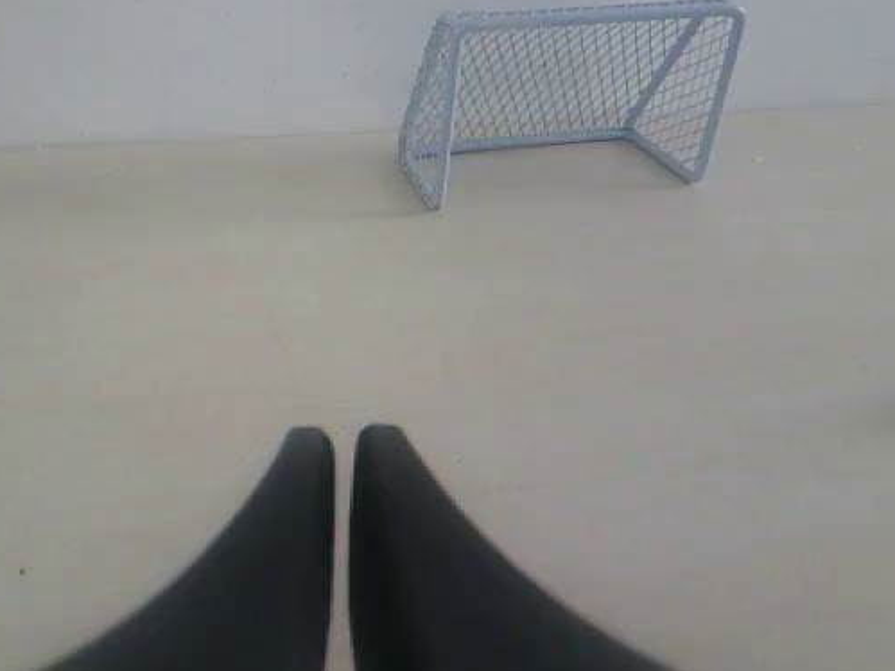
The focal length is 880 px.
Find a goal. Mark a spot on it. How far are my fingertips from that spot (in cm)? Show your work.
Where the fingertips would meet: pixel (358, 532), depth ≈ 12.0 cm
Goal: pixel (574, 87), depth ≈ 68.1 cm
Ahead = object depth - fingertip depth = 68.1 - 12.0 = 56.1 cm
Right of the fingertips ≈ 17.4 cm
Down from the fingertips ≈ -19.4 cm
Distance = sqrt(ahead^2 + right^2 + down^2) = sqrt(56.1^2 + 17.4^2 + (-19.4)^2) = 61.9 cm
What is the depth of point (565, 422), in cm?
41.3
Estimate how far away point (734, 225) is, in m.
0.580
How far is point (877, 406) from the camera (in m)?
0.424
